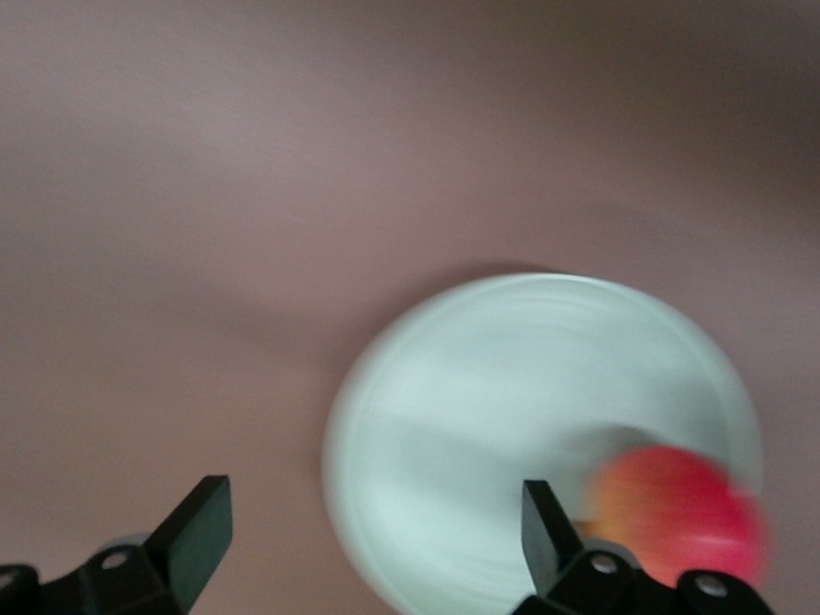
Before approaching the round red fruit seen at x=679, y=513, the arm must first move 13.7 cm right and 4.4 cm down.
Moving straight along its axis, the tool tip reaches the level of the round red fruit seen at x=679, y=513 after 6.2 cm.
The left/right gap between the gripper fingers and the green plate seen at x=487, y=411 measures 5.5 cm right.
